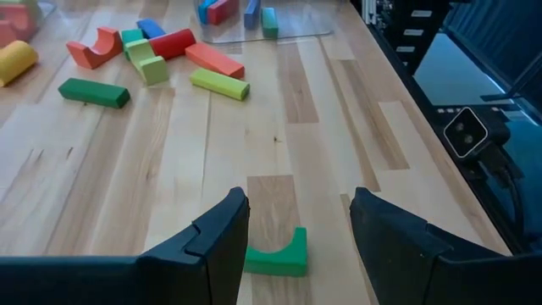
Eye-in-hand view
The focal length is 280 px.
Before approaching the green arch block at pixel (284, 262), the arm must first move 0.002 m left and 0.084 m down.
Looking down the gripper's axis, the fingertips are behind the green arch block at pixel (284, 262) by 0.062 m.
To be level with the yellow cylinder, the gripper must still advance 0.264 m.
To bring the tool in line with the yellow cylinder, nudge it left.
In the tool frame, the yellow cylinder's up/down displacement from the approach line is 0.057 m up.
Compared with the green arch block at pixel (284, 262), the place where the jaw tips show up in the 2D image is higher.
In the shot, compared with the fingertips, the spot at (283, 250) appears lower.
